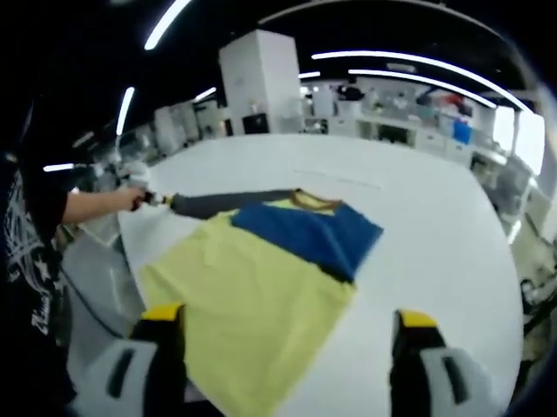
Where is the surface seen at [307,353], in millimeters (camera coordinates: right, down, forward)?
(26, 154, 176)

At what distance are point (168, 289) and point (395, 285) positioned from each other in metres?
0.384

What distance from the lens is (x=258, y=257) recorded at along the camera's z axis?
31.5 cm

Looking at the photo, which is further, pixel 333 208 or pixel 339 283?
pixel 333 208

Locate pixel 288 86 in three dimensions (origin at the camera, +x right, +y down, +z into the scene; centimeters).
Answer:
(4.8, -239.8, 253.0)

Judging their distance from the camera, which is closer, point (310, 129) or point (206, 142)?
point (206, 142)

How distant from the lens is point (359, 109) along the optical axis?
2071 mm

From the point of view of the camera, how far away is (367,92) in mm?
4590

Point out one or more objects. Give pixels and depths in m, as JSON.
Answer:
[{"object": "white table", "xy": [436, 225], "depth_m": 0.312}, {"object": "white pillar", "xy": [262, 82], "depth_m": 2.174}, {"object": "dark grey sleeve", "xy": [231, 202], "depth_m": 0.487}, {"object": "blue chest panel", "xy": [309, 230], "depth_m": 0.347}]

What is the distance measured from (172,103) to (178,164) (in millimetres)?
5373

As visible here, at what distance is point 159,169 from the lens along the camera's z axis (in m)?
1.101

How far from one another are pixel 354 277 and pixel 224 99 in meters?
3.567

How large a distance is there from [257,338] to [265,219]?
25.1cm

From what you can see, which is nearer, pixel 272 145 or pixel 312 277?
pixel 312 277

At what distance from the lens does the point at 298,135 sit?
1134mm

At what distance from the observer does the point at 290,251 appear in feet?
1.038

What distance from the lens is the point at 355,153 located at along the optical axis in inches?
28.36

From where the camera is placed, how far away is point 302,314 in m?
0.219
